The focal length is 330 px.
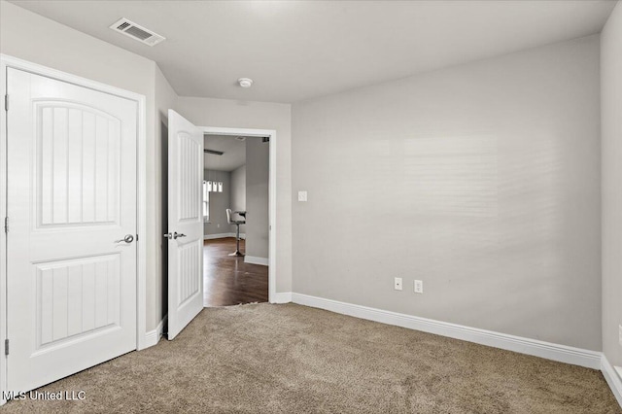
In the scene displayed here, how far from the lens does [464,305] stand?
290 centimetres

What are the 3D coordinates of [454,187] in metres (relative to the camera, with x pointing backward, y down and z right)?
(-2.95, -0.18, 1.28)

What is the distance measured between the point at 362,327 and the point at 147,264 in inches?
79.8

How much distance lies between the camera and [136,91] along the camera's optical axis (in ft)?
8.78

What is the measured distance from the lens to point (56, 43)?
7.29 ft

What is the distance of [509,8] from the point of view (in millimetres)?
2074

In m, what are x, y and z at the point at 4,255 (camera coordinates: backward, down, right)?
(-1.97, 0.29, -1.82)

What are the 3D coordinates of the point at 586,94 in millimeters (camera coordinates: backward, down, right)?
(-2424, -823, 2020)

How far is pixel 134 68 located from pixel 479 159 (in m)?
2.96

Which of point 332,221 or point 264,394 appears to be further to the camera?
point 332,221

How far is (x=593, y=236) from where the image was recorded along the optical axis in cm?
240

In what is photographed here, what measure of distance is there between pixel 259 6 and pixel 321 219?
89.1 inches

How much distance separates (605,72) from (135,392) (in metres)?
3.75

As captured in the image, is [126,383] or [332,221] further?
[332,221]

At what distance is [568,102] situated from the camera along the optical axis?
98.0 inches

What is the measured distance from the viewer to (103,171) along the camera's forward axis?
2451 mm

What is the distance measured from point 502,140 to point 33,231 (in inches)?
137

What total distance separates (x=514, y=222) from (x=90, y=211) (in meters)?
3.25

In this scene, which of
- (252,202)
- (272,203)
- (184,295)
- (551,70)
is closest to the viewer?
(551,70)

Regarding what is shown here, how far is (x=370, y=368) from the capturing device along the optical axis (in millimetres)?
2373

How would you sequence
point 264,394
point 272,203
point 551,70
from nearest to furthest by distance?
point 264,394, point 551,70, point 272,203

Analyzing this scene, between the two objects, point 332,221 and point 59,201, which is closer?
point 59,201

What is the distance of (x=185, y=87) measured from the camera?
3447mm
